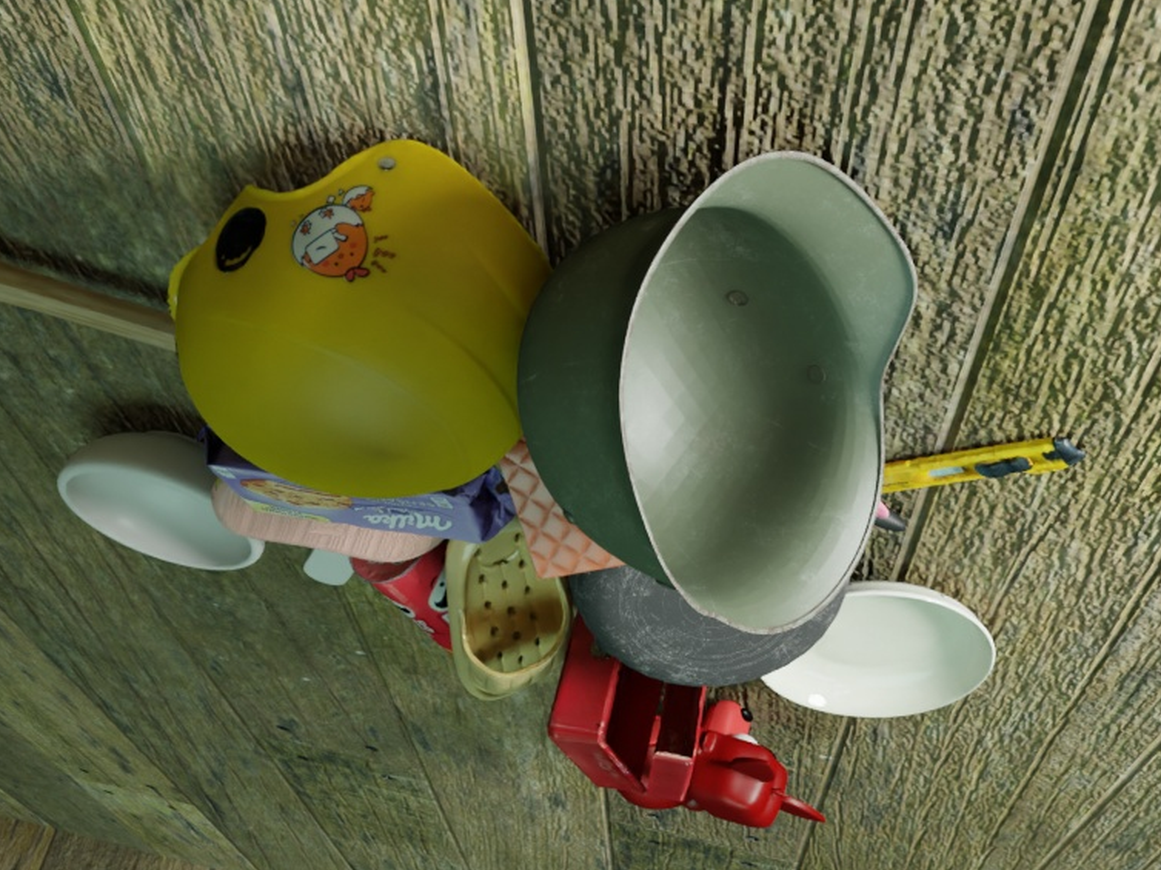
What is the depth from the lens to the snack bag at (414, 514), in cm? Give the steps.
Opposite edges: (209, 467), (515, 510)
Physical span parallel to the image plane ~ 20.8 cm
Apparent span = sqrt((515 - 209)**2 + (510 - 467)**2) = 309 px
Focal length ~ 1410 px
Depth = focal length * physical span / apparent span = 1410 * 20.8 / 309 = 94.9 cm
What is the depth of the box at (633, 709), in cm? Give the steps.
Opposite edges: (577, 618), (684, 803)
Physical span parallel to the image plane ~ 17.9 cm
Apparent span = sqrt((684 - 577)**2 + (803 - 618)**2) = 214 px
Depth = focal length * physical span / apparent span = 1410 * 17.9 / 214 = 117.9 cm
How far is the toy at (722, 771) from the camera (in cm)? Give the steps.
Opposite edges: (620, 791), (824, 821)
Physical span parallel to the image plane ~ 19.9 cm
Apparent span = sqrt((824 - 620)**2 + (821 - 791)**2) = 206 px
Depth = focal length * physical span / apparent span = 1410 * 19.9 / 206 = 136.2 cm
